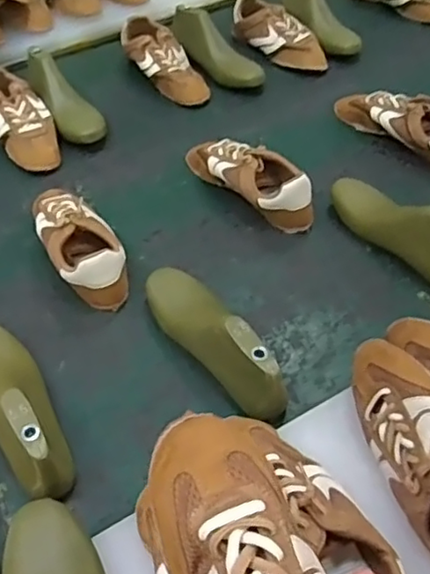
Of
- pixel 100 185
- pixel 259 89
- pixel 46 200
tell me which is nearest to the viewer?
pixel 46 200

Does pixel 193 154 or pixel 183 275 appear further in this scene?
pixel 193 154

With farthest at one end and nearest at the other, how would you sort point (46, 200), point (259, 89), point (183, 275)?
point (259, 89) > point (46, 200) > point (183, 275)

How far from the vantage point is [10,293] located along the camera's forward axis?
2.489 ft

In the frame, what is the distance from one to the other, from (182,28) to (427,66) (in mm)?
464

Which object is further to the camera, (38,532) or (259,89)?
(259,89)

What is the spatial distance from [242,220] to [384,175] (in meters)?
0.247

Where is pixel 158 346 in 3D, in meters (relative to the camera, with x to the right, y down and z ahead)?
(-0.064, 0.068, 0.694)

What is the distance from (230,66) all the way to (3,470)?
757 mm

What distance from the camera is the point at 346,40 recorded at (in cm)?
111.6

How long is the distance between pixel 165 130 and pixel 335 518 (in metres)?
0.705

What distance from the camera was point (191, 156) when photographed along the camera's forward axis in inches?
35.79

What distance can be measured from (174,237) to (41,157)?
0.246 m

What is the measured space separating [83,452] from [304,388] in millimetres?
243

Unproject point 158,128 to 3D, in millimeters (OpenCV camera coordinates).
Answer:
(-92, -253, 1002)

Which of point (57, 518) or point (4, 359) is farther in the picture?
point (4, 359)

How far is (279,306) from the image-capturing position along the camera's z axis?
742 mm

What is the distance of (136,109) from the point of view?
1048mm

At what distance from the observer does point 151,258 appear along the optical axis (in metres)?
0.795

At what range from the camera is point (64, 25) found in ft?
3.706

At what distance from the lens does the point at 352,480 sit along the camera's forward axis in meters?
0.561

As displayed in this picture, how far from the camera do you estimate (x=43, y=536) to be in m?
0.471

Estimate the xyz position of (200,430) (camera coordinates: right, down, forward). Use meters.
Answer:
(-0.008, 0.080, 0.340)
